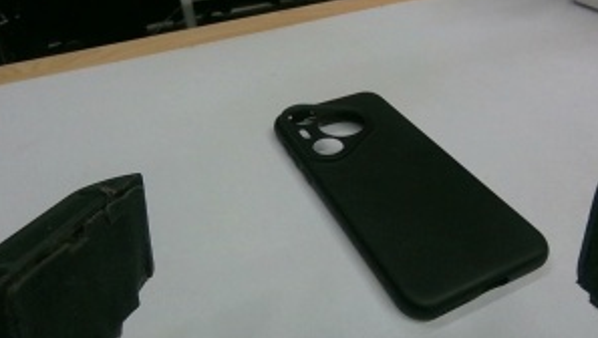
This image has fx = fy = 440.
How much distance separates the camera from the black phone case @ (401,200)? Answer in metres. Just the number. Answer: 0.218
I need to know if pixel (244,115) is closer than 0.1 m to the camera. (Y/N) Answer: N.
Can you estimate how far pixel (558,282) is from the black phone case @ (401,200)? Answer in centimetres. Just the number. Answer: 7.9
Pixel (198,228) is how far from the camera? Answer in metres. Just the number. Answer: 0.225
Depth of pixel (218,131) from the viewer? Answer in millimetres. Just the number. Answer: 292
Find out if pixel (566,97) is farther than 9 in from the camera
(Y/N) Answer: Y.
